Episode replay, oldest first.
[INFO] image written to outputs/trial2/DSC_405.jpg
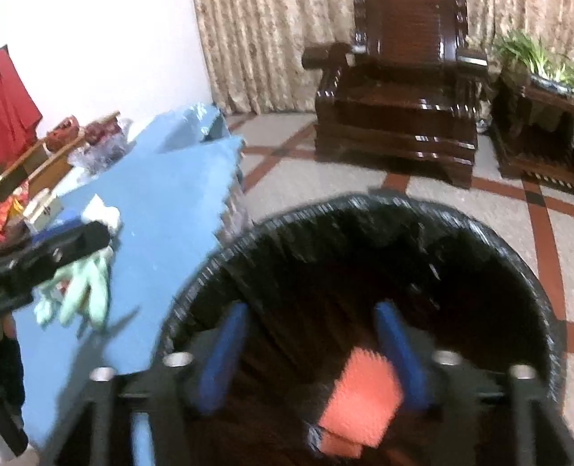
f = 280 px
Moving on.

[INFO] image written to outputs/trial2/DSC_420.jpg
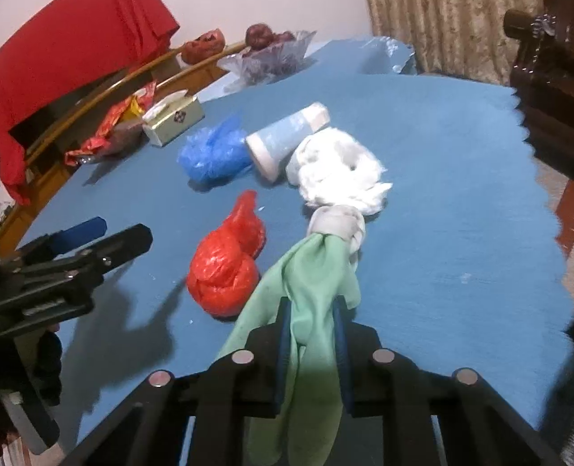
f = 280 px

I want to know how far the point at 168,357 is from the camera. That's 0.6 ft.
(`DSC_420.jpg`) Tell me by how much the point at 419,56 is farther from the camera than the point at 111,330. Close to 5.0 ft.
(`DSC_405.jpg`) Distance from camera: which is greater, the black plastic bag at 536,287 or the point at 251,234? The more distant is the point at 251,234.
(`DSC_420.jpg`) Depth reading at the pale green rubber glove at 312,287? Depth: 0.4 ft.
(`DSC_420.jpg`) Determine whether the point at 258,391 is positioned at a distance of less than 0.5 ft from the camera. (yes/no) yes
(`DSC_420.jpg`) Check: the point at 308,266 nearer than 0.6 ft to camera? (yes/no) yes
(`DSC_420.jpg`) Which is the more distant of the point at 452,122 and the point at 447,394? I'd go with the point at 452,122.
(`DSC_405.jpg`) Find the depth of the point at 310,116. Looks like 6.8 ft.
